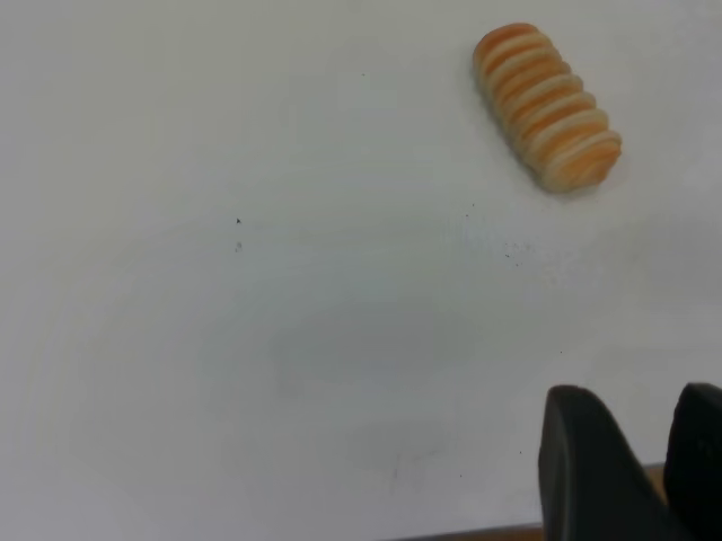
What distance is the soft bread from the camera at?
About 48.5 cm.
